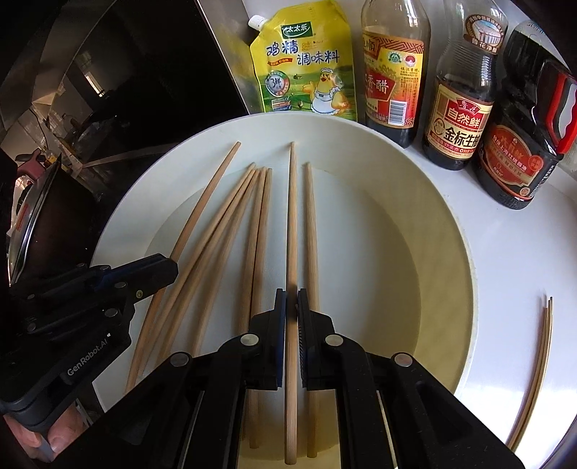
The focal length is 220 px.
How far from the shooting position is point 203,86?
20.1cm

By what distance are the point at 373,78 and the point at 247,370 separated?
23.7 cm

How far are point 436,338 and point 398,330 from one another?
0.103 ft

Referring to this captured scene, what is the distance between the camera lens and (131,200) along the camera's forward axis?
0.577 feet

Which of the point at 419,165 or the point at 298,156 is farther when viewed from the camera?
the point at 298,156

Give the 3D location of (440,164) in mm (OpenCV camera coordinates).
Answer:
(170, -92, 197)

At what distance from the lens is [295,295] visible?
4.93 inches

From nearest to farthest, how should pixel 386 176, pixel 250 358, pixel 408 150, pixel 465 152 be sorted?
pixel 250 358, pixel 386 176, pixel 465 152, pixel 408 150

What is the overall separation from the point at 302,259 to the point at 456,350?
0.391 ft

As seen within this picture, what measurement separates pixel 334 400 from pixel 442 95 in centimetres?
26.5

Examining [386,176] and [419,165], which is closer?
[419,165]

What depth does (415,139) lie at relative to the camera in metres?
0.222

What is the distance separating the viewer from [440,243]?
0.107 meters

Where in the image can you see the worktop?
(512,260)

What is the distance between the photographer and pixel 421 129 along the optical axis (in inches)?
8.43

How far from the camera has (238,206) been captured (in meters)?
0.197

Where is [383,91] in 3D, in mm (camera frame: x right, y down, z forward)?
(89, -146, 159)

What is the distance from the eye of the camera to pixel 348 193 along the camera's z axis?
0.587ft
